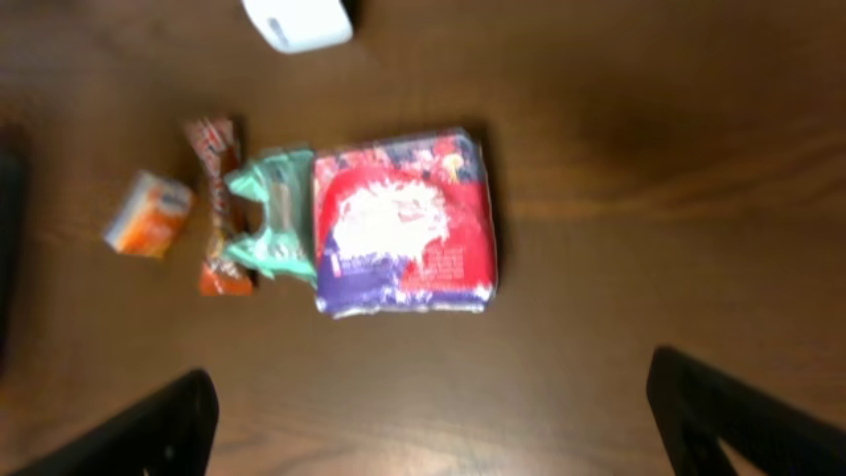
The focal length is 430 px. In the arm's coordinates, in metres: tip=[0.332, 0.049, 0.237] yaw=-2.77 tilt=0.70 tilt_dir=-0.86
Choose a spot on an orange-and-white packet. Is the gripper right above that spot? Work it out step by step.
Orange-and-white packet: at (142, 230)
Going straight down, the gripper lands at: (508, 350)
Offset right in the picture ≈ -0.320 m
Offset up in the picture ≈ 0.102 m
Picture right, in the arm's axes = (cos(yaw), sin(yaw)) = (cos(-2.77), sin(-2.77)) = (-0.932, -0.363)
Picture up, in the arm's axes = (-sin(yaw), cos(yaw)) = (0.363, -0.932)
Move = offset right * picture right + offset up * picture up = -0.320 * (-0.932, -0.363) + 0.102 * (0.363, -0.932) = (0.335, 0.021) m
New position = tip + move = (0.332, 0.049) + (0.335, 0.021) = (0.667, 0.070) m
Distance to move = sqrt(0.335^2 + 0.021^2) = 0.336 m
Lined up (within 0.02 m)? 0.336 >= 0.02, so no
